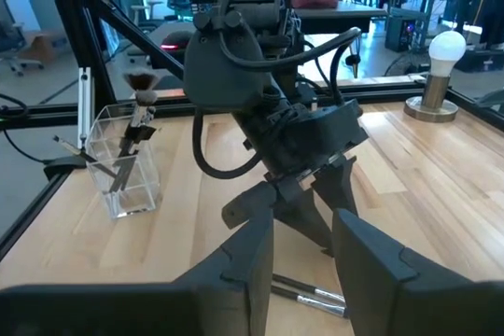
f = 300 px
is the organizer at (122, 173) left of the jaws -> yes
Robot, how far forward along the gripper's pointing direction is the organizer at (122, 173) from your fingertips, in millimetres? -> about 238 millimetres
